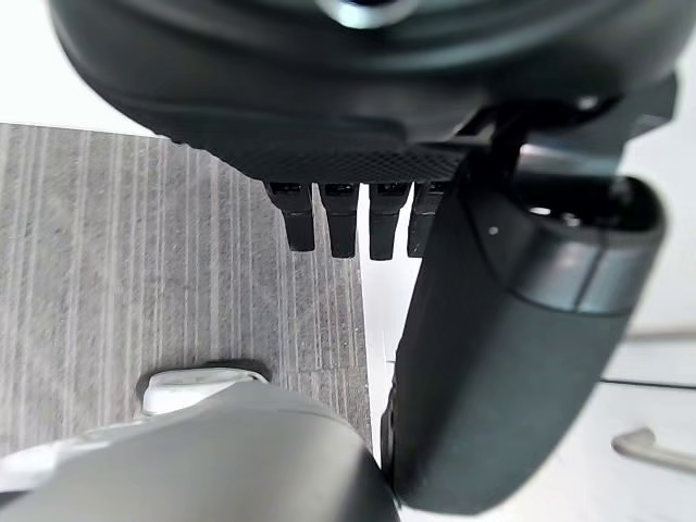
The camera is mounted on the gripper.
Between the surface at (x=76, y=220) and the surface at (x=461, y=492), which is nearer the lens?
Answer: surface at (x=461, y=492)
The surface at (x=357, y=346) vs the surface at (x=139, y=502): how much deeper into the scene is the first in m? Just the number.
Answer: 0.584
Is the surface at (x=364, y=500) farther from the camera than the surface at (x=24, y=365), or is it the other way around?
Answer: surface at (x=24, y=365)
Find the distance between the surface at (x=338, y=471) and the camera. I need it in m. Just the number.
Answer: 0.083
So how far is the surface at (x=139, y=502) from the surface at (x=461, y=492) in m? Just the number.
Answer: 0.075
